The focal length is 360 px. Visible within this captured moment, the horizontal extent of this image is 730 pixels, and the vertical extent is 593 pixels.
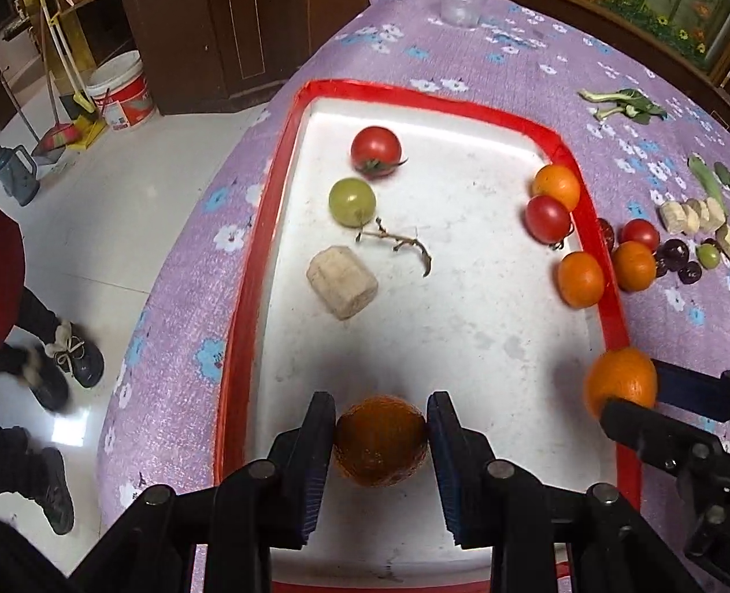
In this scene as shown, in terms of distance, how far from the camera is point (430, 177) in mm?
226

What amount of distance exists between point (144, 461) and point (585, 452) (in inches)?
9.41

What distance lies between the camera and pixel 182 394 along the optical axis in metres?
0.159

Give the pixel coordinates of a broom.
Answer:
(59, 136)

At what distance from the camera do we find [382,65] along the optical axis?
0.298m

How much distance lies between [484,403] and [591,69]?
21.02 inches

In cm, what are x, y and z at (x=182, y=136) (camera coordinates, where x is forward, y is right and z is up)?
(131.5, -81.1, 71.1)

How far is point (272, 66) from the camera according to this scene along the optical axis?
1279 millimetres

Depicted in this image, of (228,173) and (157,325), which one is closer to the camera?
(157,325)

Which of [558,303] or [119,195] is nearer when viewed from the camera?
[558,303]

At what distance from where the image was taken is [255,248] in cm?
16.0

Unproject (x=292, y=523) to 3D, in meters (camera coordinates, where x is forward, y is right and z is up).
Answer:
(0.065, -0.016, -0.049)

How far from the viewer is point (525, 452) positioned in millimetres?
158

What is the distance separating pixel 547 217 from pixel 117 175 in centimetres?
165.4

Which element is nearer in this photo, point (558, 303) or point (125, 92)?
point (558, 303)

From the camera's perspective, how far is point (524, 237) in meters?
0.215

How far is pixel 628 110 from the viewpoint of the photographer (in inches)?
12.58

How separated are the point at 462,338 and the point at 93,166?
6.043ft

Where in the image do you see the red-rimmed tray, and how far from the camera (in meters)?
(259, 256), 0.166 meters
